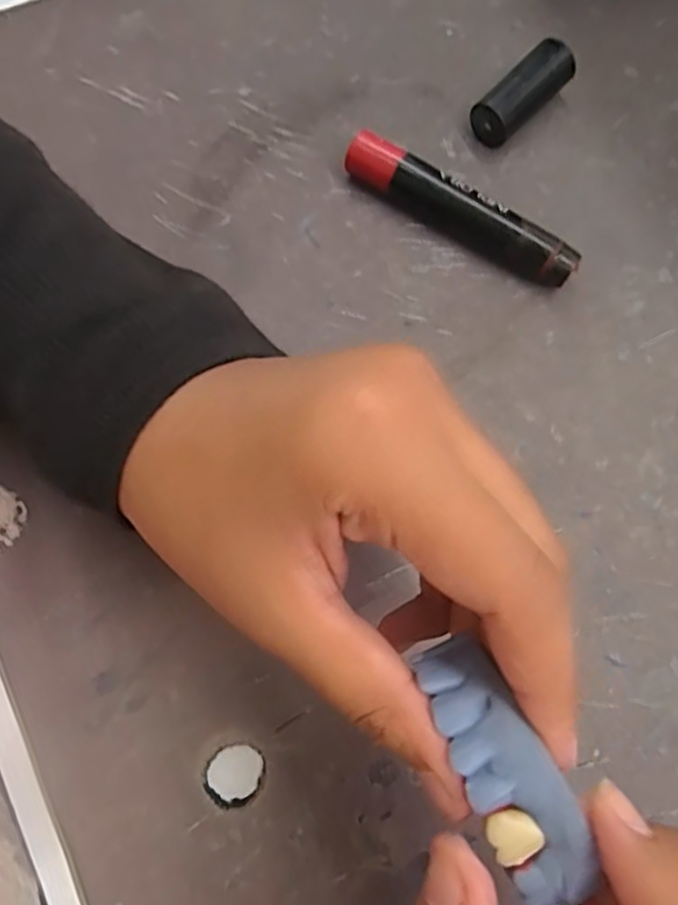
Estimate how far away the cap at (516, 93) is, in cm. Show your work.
Edges: (476, 137), (569, 47)
Actual size across the view ~ 4.9 cm
Size in pixels = sqrt((569 - 476)**2 + (137 - 47)**2) = 129 px
Focal length ~ 620 px
Depth = focal length * actual size / size in pixels = 620 * 4.9 / 129 = 23.6 cm
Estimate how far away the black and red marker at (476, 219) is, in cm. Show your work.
Edges: (348, 145), (571, 274)
Actual size across the view ~ 9.3 cm
Size in pixels = sqrt((571 - 348)**2 + (274 - 145)**2) = 258 px
Depth = focal length * actual size / size in pixels = 620 * 9.3 / 258 = 22.3 cm
